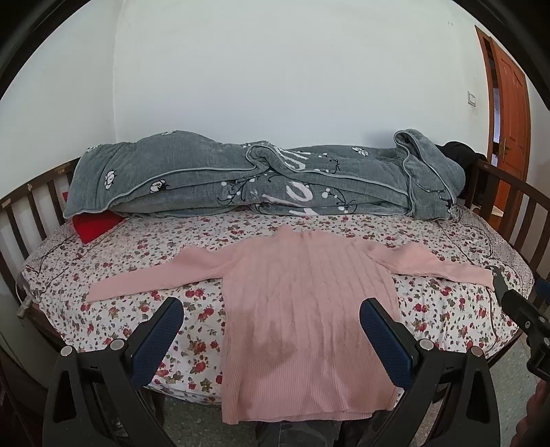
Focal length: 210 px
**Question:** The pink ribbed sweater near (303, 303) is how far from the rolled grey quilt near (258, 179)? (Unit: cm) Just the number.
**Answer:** 48.6

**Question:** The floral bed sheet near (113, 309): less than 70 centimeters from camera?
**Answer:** Yes

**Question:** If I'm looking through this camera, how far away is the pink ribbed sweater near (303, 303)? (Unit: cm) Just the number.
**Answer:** 38.5

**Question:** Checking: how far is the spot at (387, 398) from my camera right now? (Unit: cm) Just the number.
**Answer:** 23.7

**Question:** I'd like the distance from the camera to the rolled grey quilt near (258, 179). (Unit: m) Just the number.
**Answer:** 0.725

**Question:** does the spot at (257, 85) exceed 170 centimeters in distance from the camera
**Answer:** No

